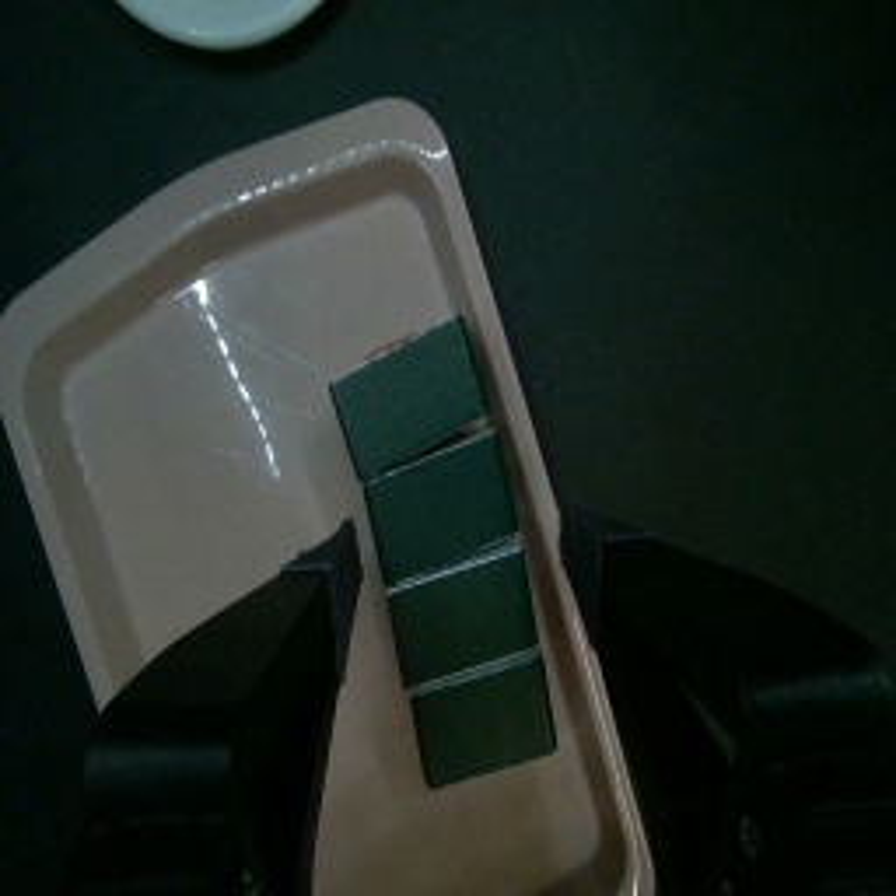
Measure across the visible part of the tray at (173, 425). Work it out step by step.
True size ≈ 15.2 cm
Edge pixels: (73, 631), (548, 485)
Size in the image = √((548 - 73)² + (631 - 485)²) = 497 px
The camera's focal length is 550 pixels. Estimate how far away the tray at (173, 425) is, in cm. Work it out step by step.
Depth = focal length × true size / size in the image = 550 × 15.2 / 497 = 16.8 cm
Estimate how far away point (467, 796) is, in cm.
18.4
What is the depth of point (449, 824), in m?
0.185
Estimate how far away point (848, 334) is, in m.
0.178
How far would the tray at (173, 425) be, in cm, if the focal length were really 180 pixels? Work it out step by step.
Depth = focal length × true size / size in the image = 180 × 15.2 / 497 = 5.5 cm
